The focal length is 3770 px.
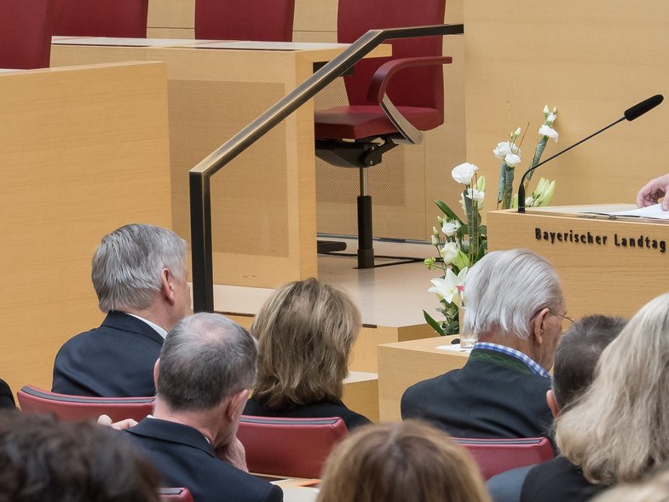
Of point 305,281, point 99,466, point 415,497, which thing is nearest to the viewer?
point 99,466

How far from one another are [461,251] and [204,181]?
5.44ft

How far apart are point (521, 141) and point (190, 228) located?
1.94 meters

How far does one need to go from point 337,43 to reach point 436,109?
177cm

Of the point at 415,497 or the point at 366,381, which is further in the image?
the point at 366,381

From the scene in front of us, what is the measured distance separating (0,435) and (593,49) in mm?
9363

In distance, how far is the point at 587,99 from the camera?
12.7 meters

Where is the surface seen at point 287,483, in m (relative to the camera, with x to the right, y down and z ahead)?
(-0.09, 0.45, 7.26)

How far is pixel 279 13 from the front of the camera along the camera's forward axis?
16906mm

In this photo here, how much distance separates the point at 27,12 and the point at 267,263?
138 centimetres

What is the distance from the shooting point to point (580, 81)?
12.7 meters

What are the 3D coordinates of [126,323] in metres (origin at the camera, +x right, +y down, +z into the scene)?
(-0.48, 0.17, 8.78)

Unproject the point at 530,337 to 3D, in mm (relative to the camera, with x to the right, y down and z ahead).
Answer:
(407, 179, 7875)

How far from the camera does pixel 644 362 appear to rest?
5703mm

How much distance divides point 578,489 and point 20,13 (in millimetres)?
8925

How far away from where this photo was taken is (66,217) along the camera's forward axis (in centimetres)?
1356

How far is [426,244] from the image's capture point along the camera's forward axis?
1860 centimetres

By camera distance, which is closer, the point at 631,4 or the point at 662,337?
the point at 662,337

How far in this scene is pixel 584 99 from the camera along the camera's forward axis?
501 inches

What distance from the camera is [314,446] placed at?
7.28m

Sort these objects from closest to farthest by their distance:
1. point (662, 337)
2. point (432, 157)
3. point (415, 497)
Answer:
point (415, 497)
point (662, 337)
point (432, 157)

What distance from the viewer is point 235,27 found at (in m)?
17.2

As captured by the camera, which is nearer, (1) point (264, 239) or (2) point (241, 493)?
(2) point (241, 493)
